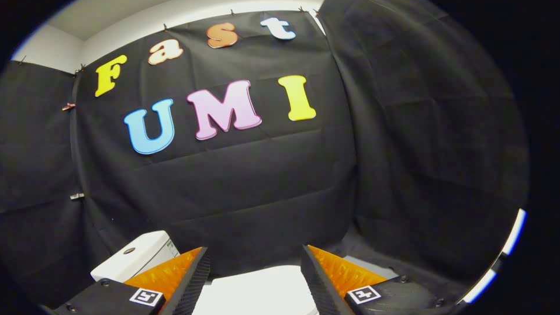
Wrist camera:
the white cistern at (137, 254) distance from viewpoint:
0.33 m.
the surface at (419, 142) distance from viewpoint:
0.67 m.
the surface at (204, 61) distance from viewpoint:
0.95 m.
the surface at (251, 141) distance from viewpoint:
0.91 m.
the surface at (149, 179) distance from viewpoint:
0.80 m.
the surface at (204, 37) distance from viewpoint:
0.98 m.
